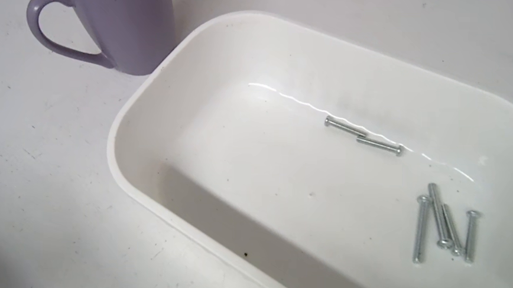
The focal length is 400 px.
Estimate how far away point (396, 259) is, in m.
0.254
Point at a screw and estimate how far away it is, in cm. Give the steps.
Pixel: (474, 214)
Edges: (470, 263), (474, 210)
Size in the image = √((474 − 470)² + (263 − 210)²) = 53 px
Physical size ≈ 3.3 cm
Depth = focal length × physical size / size in the image = 400 × 3.3 / 53 = 24.9 cm
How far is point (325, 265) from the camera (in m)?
0.257
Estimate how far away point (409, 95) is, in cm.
27.4
